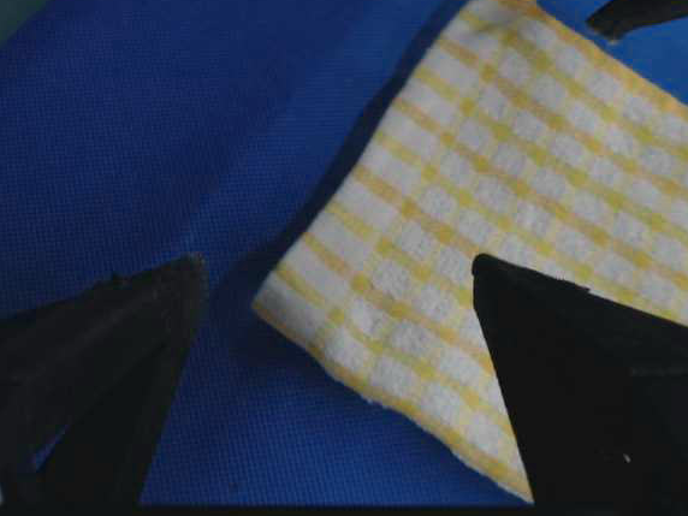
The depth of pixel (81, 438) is 12.9 centimetres.
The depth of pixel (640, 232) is 24.0 centimetres.
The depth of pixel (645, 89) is 26.3 centimetres.
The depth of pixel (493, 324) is 14.8 centimetres.
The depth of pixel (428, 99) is 24.9 centimetres.
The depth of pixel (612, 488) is 12.2 centimetres.
